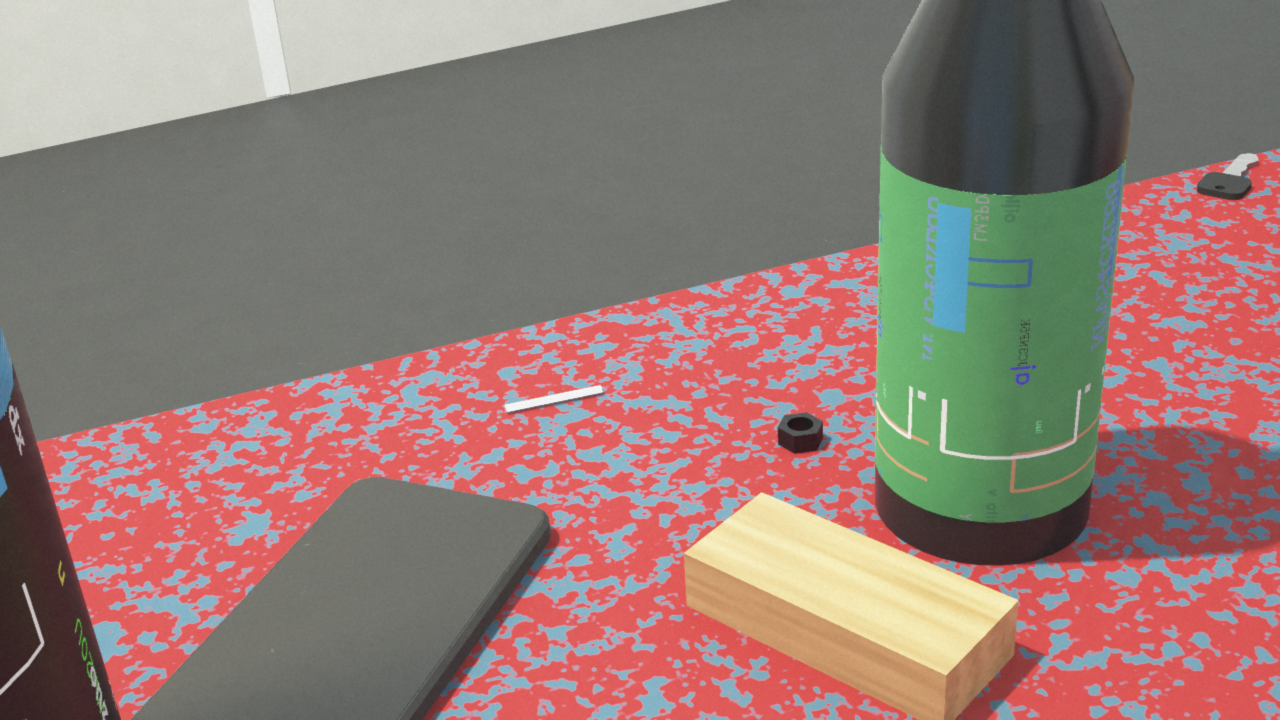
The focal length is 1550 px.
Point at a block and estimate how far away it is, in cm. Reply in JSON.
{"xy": [852, 607], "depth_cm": 39.3}
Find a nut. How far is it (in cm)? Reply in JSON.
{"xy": [800, 432], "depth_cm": 48.6}
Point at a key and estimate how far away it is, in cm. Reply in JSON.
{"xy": [1229, 180], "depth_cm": 63.7}
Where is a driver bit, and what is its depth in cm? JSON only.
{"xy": [553, 399], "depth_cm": 52.1}
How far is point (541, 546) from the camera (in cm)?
44.8
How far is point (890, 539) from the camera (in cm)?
44.7
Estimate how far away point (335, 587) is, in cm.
43.0
